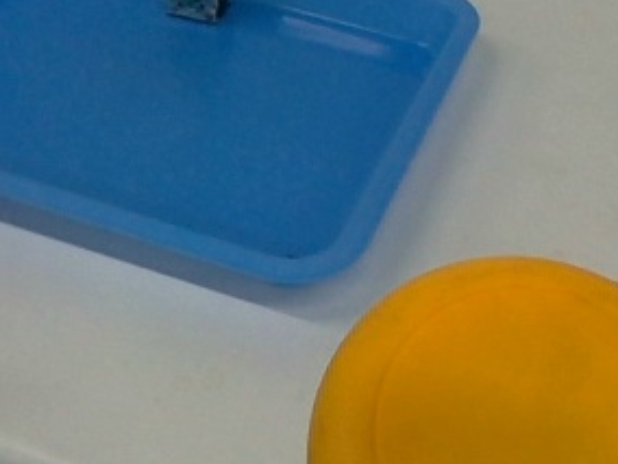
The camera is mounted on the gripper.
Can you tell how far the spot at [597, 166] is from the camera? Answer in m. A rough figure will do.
0.47 metres
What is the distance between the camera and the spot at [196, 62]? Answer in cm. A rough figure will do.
52 centimetres
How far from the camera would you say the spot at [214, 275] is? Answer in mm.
400 millimetres
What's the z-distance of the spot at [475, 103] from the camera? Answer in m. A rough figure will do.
0.50 metres
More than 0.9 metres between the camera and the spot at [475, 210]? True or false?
false
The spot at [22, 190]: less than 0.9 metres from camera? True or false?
true
